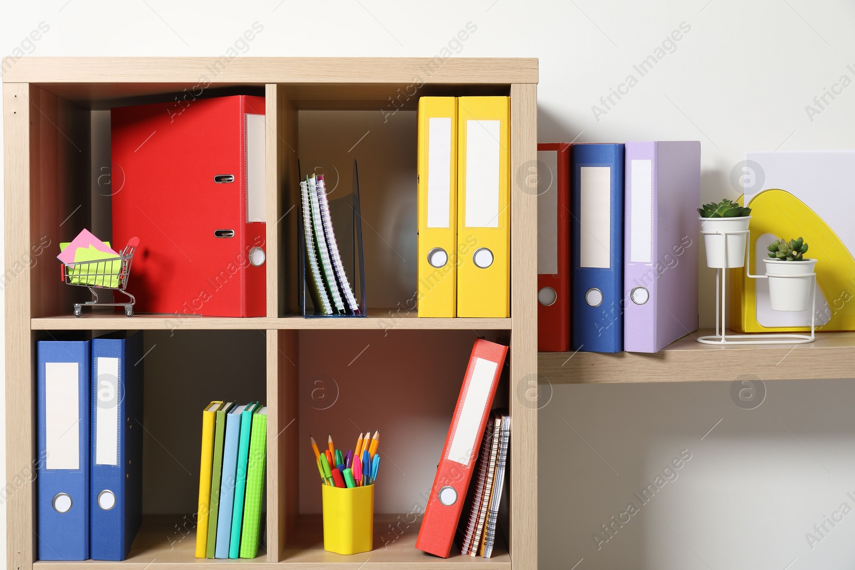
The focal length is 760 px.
[INFO] the blue binder at column 115, row 444 breadth: 71 millimetres
[INFO] the yellow binder at column 483, row 206 measured width: 73 millimetres
[INFO] the light blue book at column 227, row 482 distance from the purple binder at column 661, row 243: 741 millimetres
[INFO] the purple binder at column 661, row 243 camera distance: 1156 millimetres
[INFO] the green book at column 240, row 477 depth (from camera): 1107 millimetres
[INFO] the light blue book at column 227, row 482 overall length: 221 millimetres
